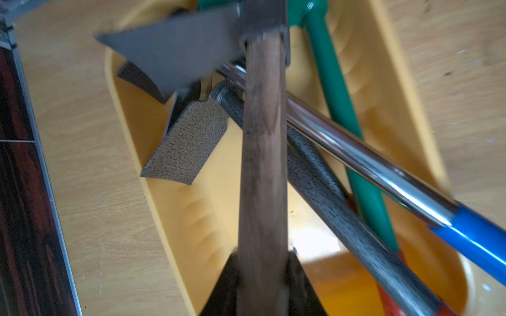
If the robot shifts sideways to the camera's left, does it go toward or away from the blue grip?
away from

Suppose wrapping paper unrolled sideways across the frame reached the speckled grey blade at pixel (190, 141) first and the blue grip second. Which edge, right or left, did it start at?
left

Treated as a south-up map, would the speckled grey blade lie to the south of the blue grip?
yes

